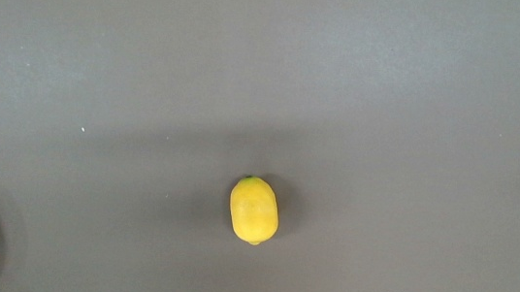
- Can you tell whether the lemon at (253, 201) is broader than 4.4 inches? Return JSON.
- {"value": false}
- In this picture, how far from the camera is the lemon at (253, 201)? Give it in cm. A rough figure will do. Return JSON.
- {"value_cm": 46}
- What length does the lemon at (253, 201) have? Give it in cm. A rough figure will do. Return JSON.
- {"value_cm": 9}
